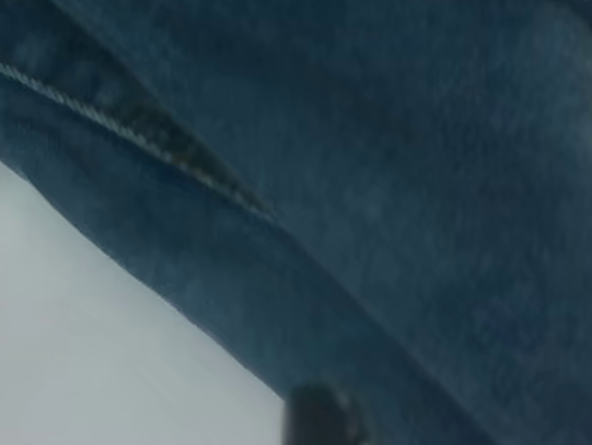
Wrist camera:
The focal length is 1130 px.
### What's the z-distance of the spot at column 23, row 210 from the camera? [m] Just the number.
0.267

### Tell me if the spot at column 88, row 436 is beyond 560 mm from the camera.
no

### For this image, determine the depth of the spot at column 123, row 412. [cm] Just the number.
25.3

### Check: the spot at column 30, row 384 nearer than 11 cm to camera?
no

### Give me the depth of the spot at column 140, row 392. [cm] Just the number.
25.3

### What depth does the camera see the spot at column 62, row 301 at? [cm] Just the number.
26.1

